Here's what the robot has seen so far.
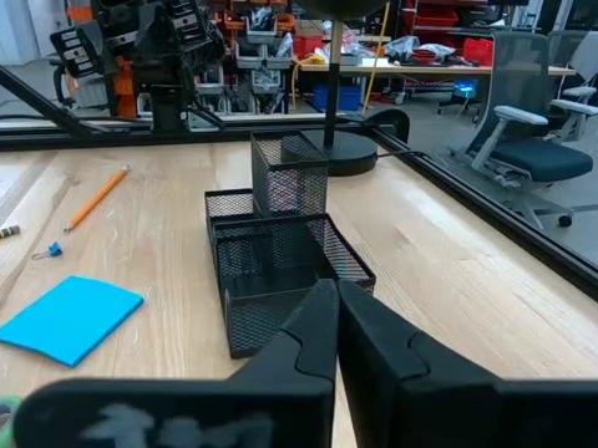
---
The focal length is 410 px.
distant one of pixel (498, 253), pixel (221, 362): pixel (498, 253)
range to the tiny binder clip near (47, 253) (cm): 38.2
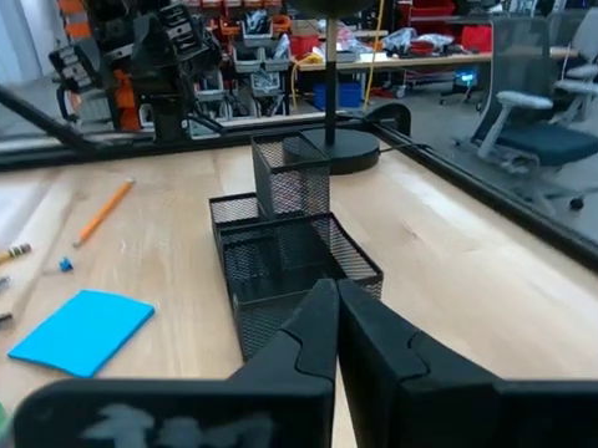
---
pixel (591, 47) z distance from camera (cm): 265.7
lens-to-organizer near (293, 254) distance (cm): 36.9
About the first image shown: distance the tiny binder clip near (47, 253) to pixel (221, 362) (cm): 22.7
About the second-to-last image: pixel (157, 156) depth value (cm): 63.0
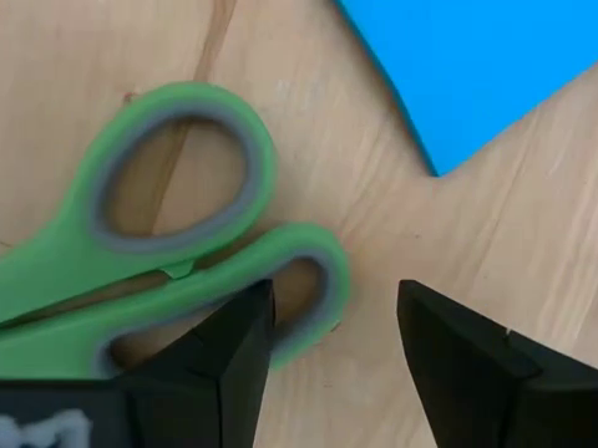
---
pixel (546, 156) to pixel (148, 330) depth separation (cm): 2.2
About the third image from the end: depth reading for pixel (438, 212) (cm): 49.6
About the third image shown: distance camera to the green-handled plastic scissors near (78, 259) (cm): 8.8
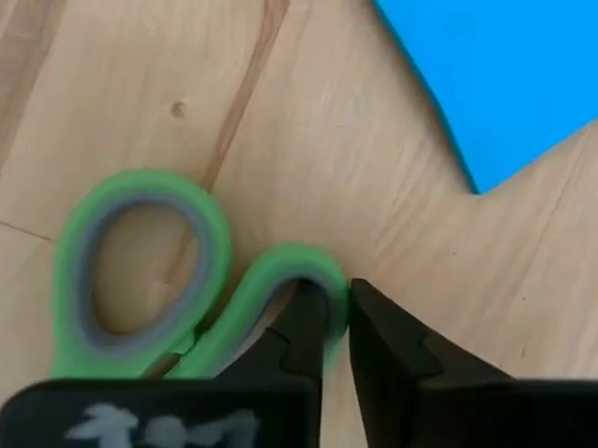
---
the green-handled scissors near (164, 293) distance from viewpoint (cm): 10.3
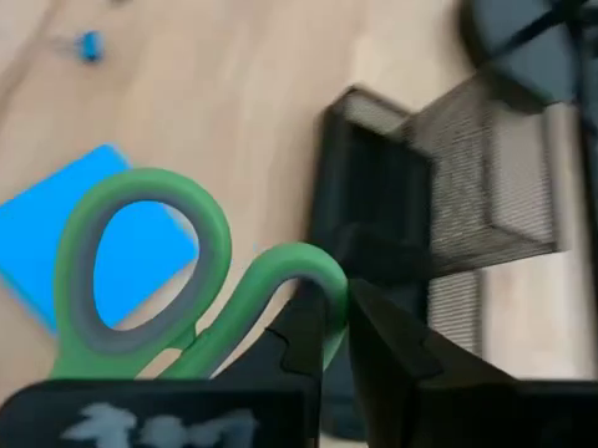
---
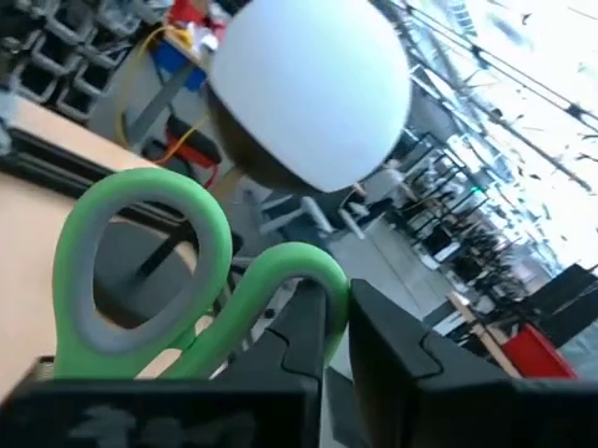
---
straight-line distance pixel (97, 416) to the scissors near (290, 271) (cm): 6.7
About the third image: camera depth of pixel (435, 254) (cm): 11.9
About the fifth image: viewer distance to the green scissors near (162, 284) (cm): 20.4
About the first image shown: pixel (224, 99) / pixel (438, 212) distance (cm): 195.6
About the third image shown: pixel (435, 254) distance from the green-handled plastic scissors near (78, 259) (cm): 9.4
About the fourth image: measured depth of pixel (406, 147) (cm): 10.9
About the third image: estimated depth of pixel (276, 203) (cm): 10.6
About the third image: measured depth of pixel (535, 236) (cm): 12.6
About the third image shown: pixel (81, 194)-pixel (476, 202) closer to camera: pixel (81, 194)
